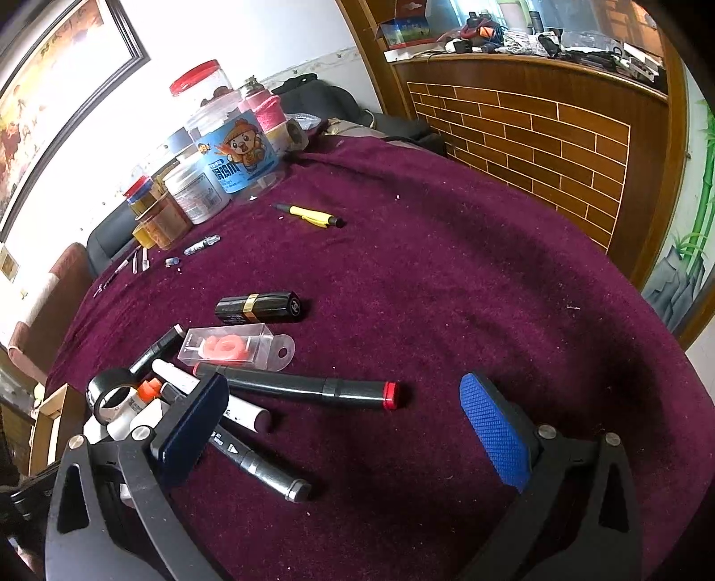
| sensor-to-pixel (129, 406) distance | 163 mm. |
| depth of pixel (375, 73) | 1139 mm. |
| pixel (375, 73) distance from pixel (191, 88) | 1314 mm. |
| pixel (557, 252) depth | 126 mm. |
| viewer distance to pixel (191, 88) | 265 mm. |
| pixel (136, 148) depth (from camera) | 1130 mm. |
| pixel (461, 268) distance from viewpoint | 169 mm. |
